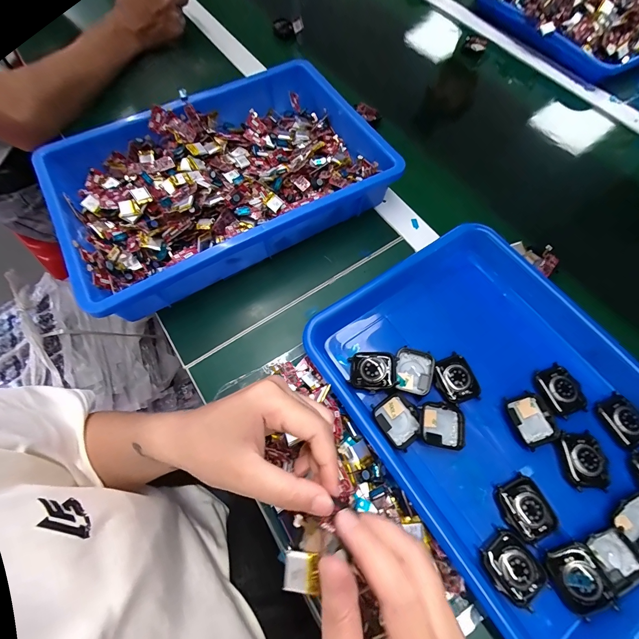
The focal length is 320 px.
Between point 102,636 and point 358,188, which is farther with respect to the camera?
point 358,188

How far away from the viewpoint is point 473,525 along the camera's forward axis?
0.26 meters

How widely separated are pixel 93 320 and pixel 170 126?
495mm

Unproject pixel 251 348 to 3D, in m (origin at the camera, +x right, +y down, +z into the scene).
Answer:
(-0.077, 0.032, 0.358)

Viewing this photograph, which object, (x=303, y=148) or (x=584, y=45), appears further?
(x=584, y=45)

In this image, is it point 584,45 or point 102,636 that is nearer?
point 102,636

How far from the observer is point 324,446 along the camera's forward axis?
190 mm

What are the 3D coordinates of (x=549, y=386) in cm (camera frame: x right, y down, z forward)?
(21.5, 6.3, 29.5)

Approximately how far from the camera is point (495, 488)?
0.27m

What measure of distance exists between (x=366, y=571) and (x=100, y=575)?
167 mm

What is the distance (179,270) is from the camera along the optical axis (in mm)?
301

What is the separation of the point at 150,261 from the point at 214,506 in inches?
11.93

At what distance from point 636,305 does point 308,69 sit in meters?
1.02

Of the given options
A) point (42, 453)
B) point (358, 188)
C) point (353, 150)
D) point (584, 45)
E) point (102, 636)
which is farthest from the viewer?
point (584, 45)

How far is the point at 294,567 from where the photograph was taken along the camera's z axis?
0.600 ft

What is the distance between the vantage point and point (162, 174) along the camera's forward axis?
16.50 inches

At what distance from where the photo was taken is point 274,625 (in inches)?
12.09

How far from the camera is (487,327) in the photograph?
0.36m

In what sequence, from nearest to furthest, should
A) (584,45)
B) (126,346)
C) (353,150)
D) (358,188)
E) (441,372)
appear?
(441,372)
(358,188)
(353,150)
(584,45)
(126,346)

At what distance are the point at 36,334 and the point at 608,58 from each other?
47.52 inches

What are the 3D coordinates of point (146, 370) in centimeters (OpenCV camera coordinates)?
(-43.1, 12.8, 78.8)

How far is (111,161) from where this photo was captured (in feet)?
1.39

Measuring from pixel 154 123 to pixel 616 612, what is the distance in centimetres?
66.7
